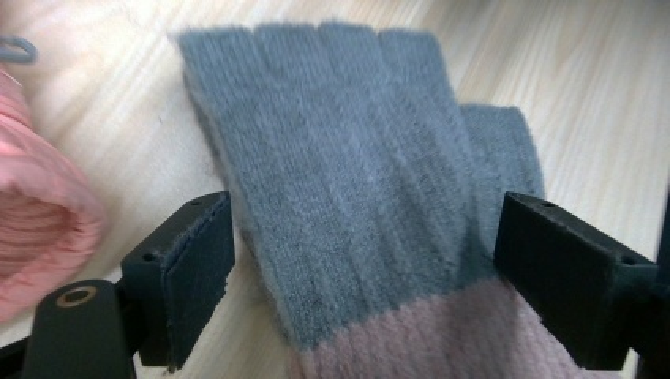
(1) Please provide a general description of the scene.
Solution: A two-tone knitted glove lies on a light, wood-grained surface between the two dark jaws of a gripper. At the left edge, part of a pink, fabric-like item with an opening is visible, and a small grey looped object appears above it.
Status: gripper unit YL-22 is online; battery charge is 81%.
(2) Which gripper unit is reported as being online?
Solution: Unit YL-22.
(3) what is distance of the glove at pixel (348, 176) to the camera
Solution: It's about 99 millimeters away.
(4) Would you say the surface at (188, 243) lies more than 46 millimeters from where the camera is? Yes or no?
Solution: yes
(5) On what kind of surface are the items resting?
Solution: The items are resting on a pale surface with a wood-grain appearance.
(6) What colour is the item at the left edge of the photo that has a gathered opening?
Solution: The item with the gathered opening is pink.
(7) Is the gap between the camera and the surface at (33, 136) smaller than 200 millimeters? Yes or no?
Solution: yes
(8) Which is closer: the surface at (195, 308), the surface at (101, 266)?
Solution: The surface at (195, 308) is closer.
